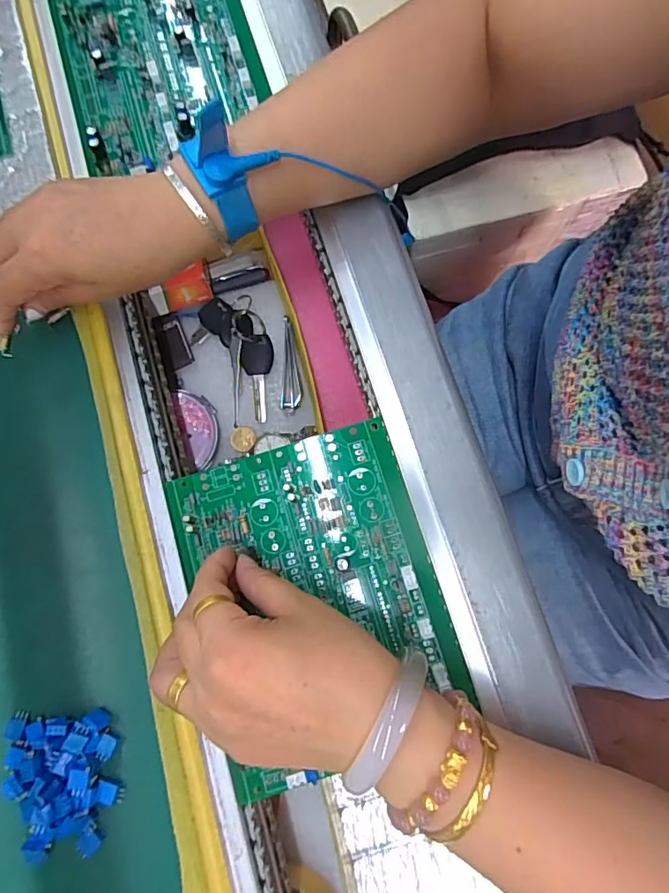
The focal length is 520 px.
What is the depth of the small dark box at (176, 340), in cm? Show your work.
Edge pixels: (164, 315), (182, 369)
Real size ~ 4.5 cm
Size in the image = sqrt((182 - 164)**2 + (369 - 315)**2) = 57 px
Distance from the camera = focal length * real size / size in the image = 520 * 4.5 / 57 = 41.1 cm
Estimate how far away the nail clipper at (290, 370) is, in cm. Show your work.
Edge pixels: (291, 321), (288, 413)
Real size ~ 7.1 cm
Size in the image = sqrt((291 - 288)**2 + (413 - 321)**2) = 92 px
Distance from the camera = focal length * real size / size in the image = 520 * 7.1 / 92 = 40.1 cm
